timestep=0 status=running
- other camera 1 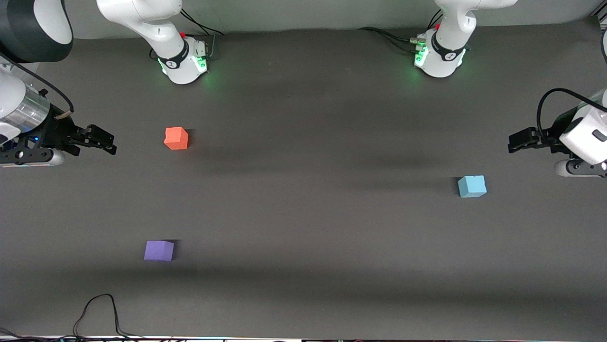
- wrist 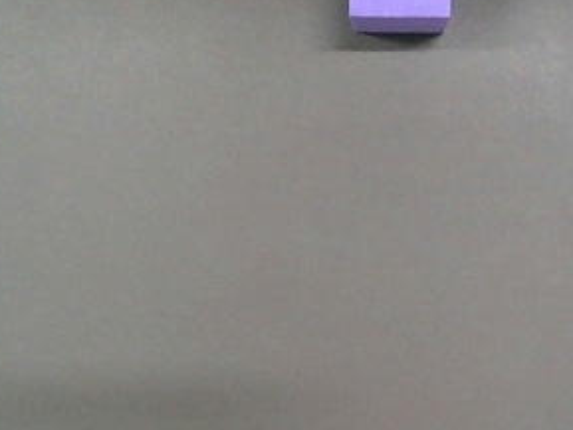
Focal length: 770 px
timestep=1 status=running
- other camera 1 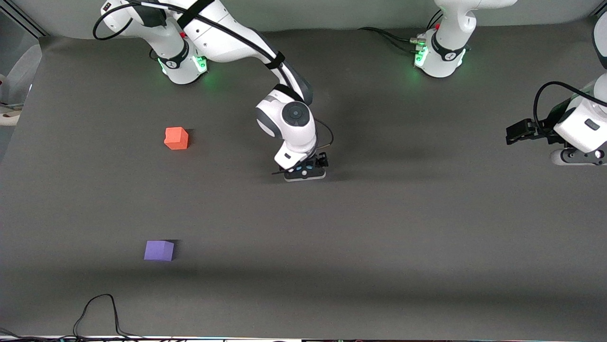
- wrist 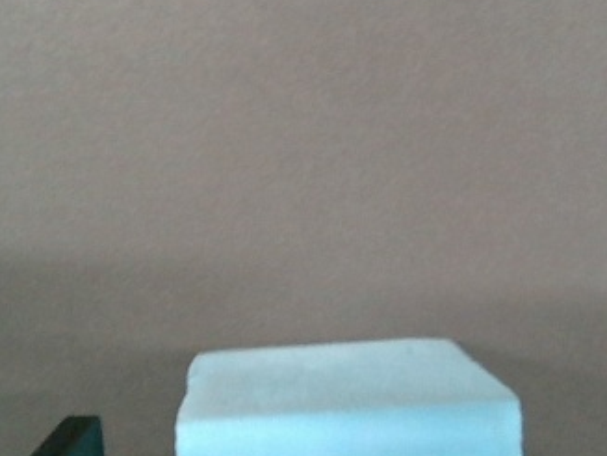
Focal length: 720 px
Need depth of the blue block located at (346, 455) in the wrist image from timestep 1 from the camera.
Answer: about 13.2 centimeters
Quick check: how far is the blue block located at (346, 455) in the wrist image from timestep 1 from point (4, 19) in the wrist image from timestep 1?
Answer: about 13.4 centimeters
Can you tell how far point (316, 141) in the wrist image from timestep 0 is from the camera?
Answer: about 54.3 centimeters
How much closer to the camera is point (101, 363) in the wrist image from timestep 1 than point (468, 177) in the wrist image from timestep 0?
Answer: 33.8 centimeters
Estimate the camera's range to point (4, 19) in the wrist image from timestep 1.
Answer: about 18.1 centimeters
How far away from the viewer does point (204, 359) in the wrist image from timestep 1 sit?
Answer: about 17.8 centimeters
